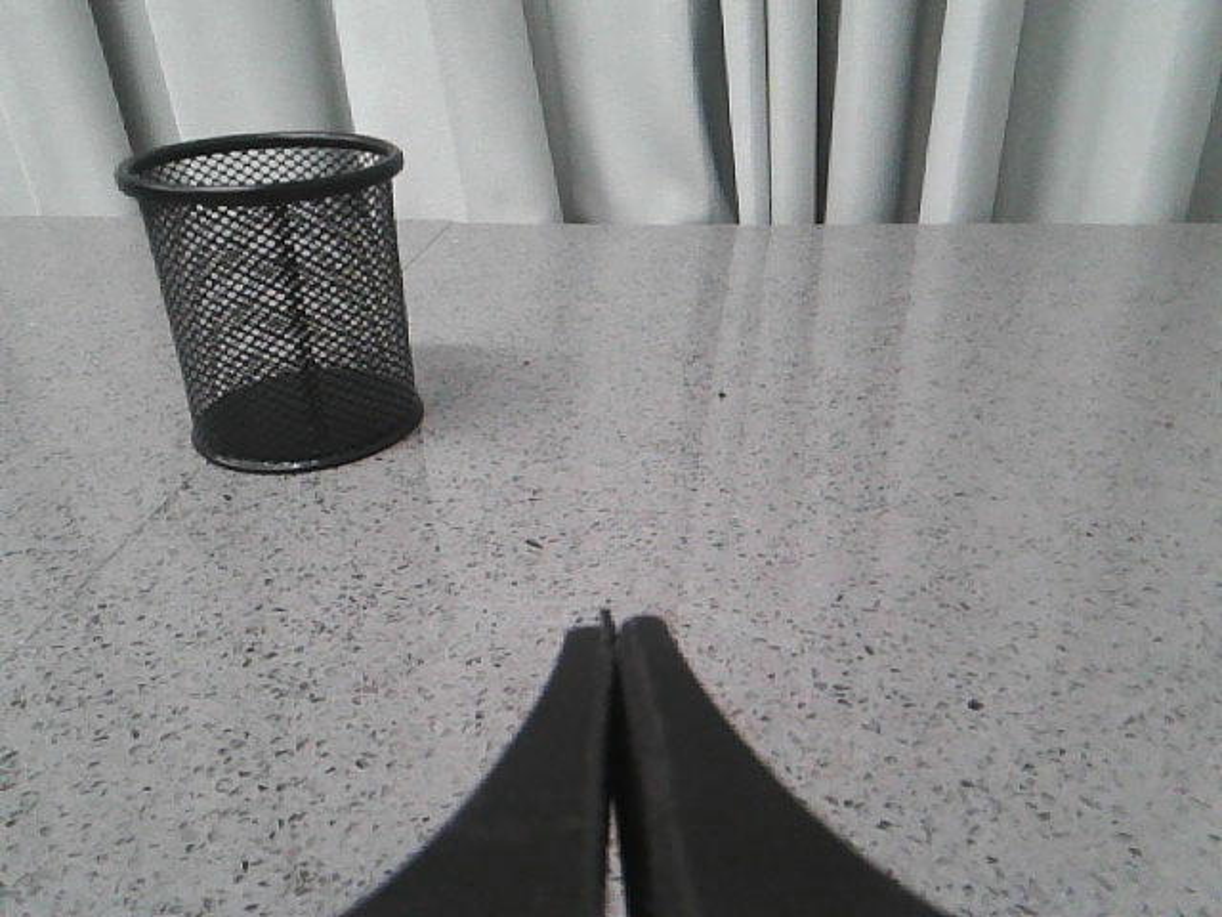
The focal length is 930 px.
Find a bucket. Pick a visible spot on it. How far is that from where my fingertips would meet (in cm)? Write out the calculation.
Where the fingertips would meet: pixel (623, 692), depth ≈ 11.7 cm
Bucket: pixel (283, 298), depth ≈ 29.9 cm
Ahead = object depth - fingertip depth = 29.9 - 11.7 = 18.2 cm
Right of the fingertips ≈ -10.7 cm
Down from the fingertips ≈ -7.6 cm
Straight-line distance = √(ahead² + right² + down²) = √(18.2² + (-10.7)² + (-7.6)²) = 22.4 cm
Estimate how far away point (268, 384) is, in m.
0.313
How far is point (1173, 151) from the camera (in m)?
0.573
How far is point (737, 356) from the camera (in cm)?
40.2
